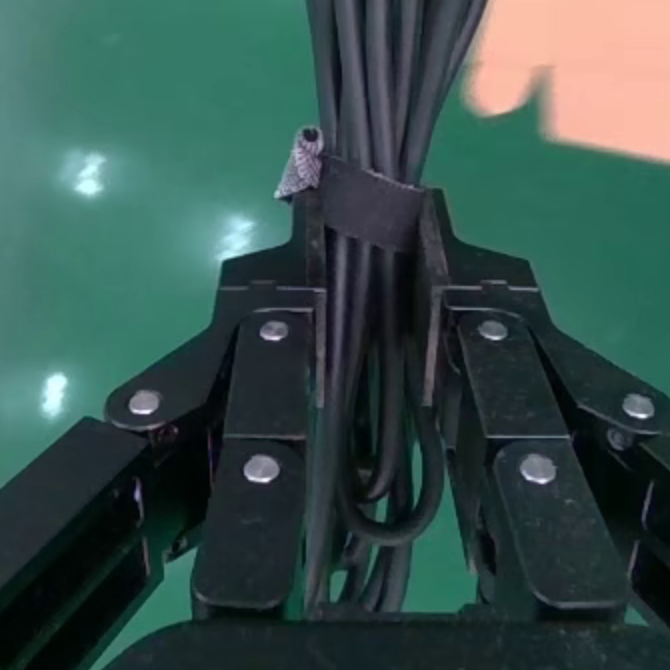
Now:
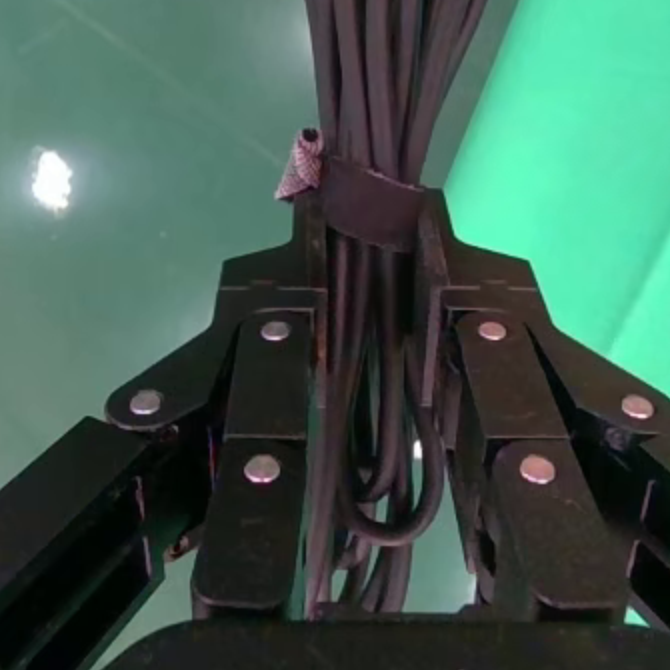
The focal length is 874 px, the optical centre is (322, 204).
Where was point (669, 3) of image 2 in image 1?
out of view
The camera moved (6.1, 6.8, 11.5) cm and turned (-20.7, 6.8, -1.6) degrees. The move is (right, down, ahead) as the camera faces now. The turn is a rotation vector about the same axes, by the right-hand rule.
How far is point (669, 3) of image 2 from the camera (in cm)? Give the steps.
Match in image 1: out of view, so can't triangulate
Estimated depth ≈ 38.0 cm
